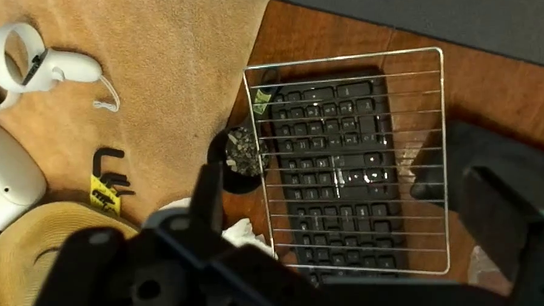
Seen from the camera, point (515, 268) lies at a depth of 0.13 m.
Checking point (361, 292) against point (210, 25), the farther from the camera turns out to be point (210, 25).
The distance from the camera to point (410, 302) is 0.09 m.
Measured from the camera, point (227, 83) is 0.56 m away.
